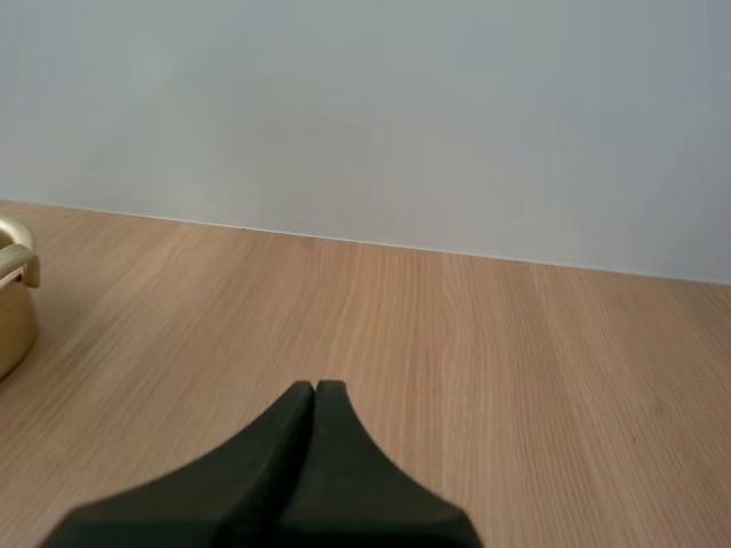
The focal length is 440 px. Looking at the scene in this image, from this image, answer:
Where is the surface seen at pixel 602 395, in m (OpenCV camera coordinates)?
(0.157, 0.079, 0.295)

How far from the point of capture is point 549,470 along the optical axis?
0.807ft

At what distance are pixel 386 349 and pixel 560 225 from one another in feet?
0.685

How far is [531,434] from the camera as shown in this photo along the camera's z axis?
26.5cm

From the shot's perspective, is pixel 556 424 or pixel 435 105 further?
pixel 435 105

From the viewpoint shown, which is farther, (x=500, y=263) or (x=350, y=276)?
(x=500, y=263)

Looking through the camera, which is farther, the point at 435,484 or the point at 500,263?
the point at 500,263

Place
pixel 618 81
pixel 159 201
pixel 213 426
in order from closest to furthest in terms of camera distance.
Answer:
pixel 213 426, pixel 618 81, pixel 159 201

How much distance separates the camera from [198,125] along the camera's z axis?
0.396 m

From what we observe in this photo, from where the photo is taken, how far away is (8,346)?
26.7 cm

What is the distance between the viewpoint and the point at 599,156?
36.5 centimetres

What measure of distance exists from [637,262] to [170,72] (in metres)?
0.454

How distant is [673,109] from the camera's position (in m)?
0.337

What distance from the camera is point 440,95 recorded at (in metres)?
0.355

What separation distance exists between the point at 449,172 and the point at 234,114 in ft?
0.640

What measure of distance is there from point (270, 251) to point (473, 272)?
0.191 metres

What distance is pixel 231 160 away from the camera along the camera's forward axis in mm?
411

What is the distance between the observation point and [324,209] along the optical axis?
16.81 inches

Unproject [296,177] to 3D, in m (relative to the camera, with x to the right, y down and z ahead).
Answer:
(-0.067, -0.094, 0.412)

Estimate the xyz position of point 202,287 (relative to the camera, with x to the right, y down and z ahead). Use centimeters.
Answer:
(-13.8, 0.7, 36.7)

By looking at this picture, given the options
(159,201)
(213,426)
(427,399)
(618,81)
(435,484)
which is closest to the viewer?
(435,484)

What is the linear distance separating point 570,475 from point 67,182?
20.20 inches

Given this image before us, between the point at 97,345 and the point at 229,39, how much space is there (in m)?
0.254
